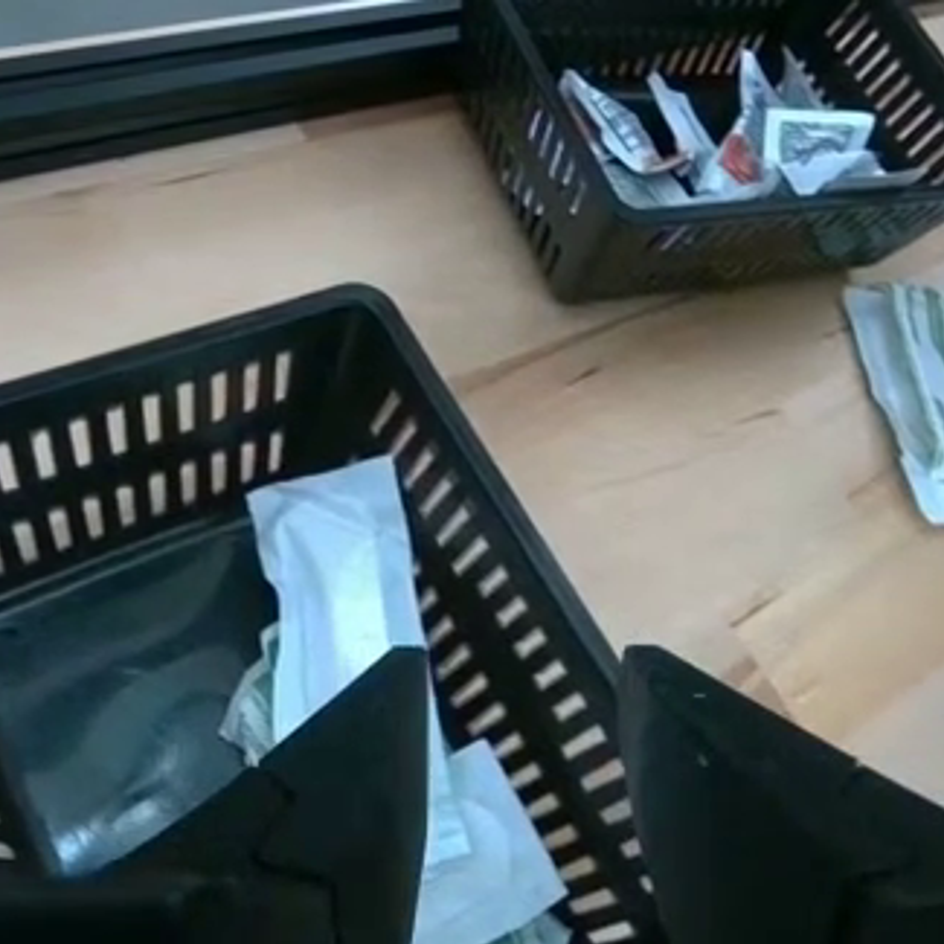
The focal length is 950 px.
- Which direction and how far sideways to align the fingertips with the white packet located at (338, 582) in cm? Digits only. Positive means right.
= -3.2
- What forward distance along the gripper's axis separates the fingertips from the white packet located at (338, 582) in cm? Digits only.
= 8.0
